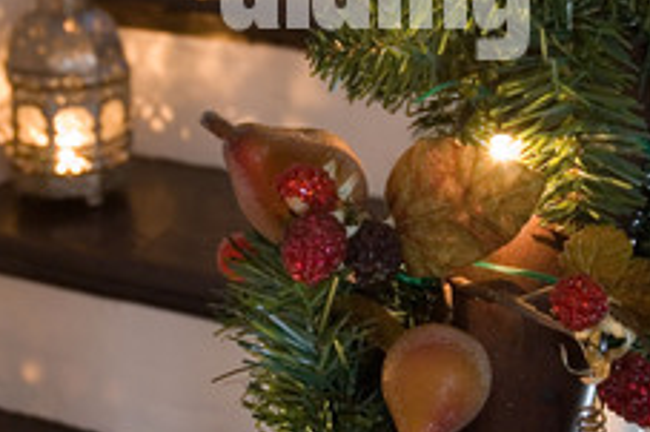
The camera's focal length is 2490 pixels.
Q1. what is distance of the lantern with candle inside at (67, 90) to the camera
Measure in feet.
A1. roughly 7.3 ft

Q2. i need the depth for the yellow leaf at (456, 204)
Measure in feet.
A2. roughly 4.4 ft

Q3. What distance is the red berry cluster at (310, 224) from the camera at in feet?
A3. roughly 4.3 ft

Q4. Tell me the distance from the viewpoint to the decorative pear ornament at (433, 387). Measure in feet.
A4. roughly 4.3 ft

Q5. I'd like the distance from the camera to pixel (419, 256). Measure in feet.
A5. roughly 4.5 ft

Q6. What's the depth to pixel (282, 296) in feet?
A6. roughly 4.4 ft

